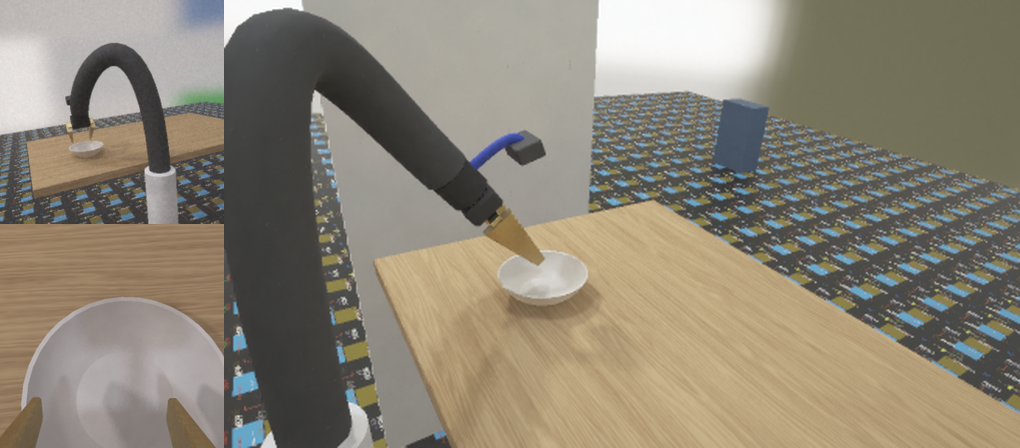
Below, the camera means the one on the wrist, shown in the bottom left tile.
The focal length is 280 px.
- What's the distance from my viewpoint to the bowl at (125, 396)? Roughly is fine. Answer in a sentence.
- The bowl at (125, 396) has a depth from the camera of 205 millimetres.
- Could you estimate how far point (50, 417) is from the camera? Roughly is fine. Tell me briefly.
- From the lens, point (50, 417) is about 184 millimetres away.
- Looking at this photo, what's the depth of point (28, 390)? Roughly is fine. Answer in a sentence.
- From the viewpoint of this photo, point (28, 390) is 171 millimetres away.
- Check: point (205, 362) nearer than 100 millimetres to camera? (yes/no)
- no
